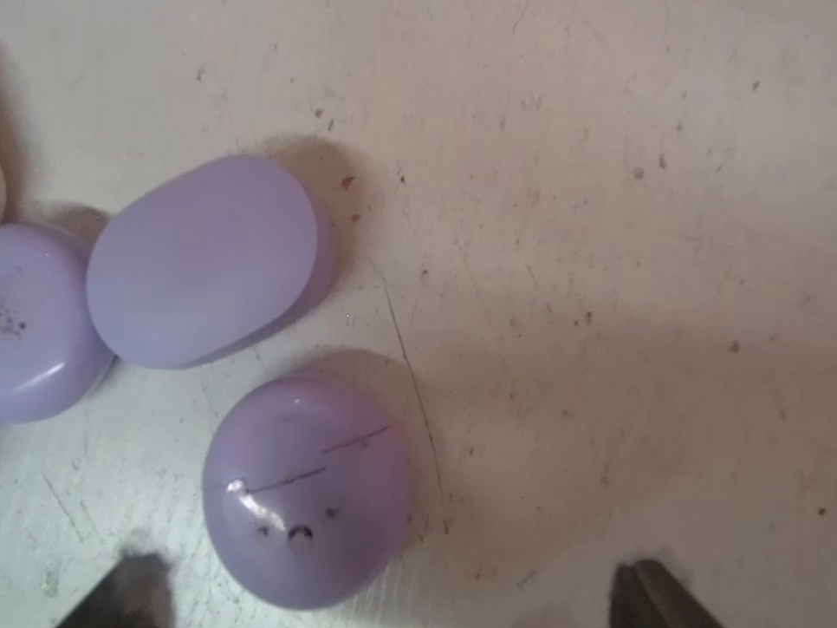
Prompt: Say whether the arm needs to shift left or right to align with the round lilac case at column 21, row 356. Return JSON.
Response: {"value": "left"}

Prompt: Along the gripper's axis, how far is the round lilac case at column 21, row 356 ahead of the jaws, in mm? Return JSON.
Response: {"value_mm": 56}

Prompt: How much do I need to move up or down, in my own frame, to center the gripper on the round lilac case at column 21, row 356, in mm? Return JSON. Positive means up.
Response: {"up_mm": 4}

